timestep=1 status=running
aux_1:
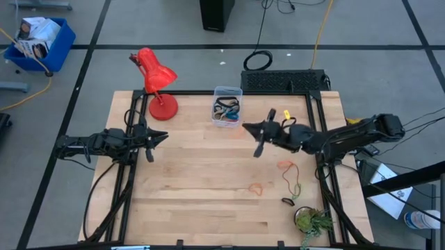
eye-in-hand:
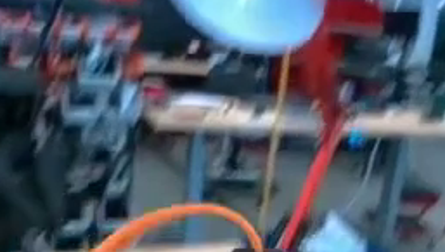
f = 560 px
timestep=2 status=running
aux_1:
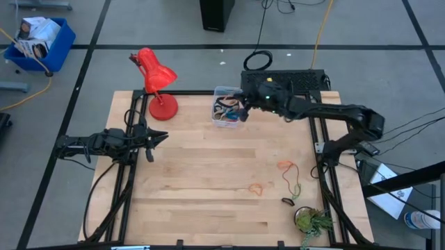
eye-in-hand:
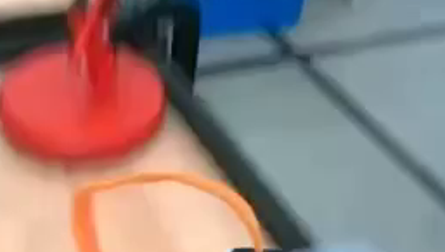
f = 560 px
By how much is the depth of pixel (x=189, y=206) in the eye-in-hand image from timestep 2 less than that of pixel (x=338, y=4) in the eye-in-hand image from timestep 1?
4.41 m.

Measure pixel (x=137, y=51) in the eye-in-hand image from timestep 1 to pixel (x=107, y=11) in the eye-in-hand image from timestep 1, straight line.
0.18 m.

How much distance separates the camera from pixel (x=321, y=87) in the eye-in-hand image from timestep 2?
2.12 m.

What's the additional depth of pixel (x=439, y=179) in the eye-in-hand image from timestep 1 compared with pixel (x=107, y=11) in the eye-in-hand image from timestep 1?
2.49 m.

